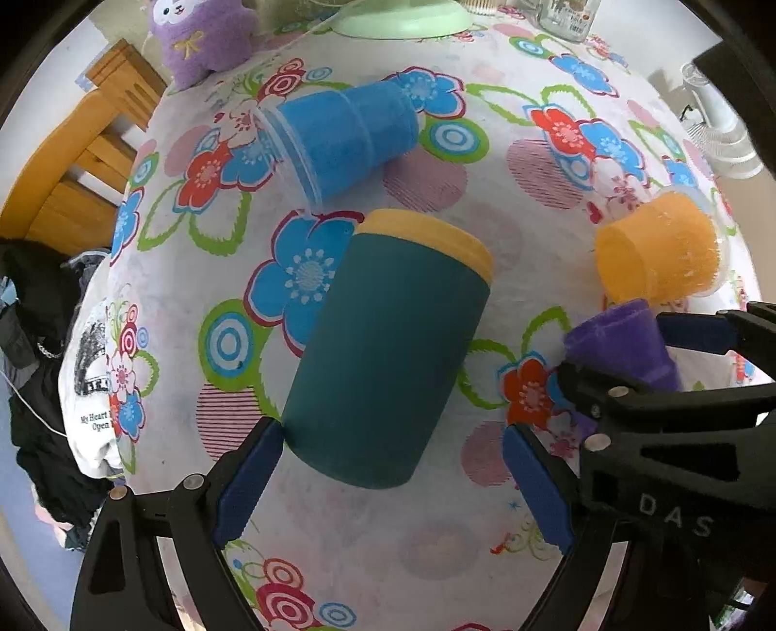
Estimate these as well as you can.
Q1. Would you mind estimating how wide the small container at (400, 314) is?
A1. 6.1 cm.

